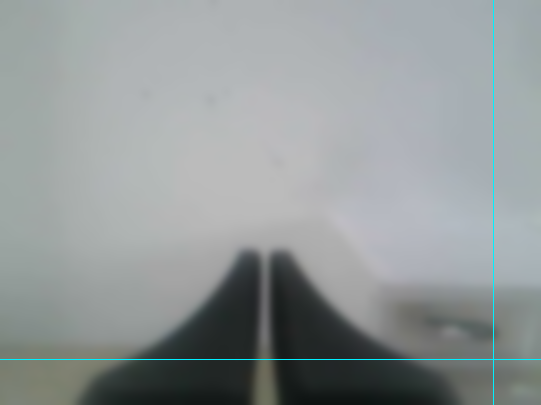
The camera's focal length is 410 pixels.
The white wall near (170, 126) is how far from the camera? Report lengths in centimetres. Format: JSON {"value_cm": 62.6}
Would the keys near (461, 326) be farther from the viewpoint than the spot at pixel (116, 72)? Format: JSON {"value": false}
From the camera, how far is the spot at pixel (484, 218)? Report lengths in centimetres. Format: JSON {"value_cm": 69.0}
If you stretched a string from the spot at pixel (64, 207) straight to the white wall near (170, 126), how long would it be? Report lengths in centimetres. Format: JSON {"value_cm": 20.8}
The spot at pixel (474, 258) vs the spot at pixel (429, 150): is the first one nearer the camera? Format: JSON {"value": true}
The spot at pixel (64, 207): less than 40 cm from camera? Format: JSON {"value": false}
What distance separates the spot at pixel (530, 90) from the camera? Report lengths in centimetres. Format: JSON {"value_cm": 63.6}
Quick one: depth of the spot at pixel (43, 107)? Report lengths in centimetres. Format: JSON {"value_cm": 61.4}
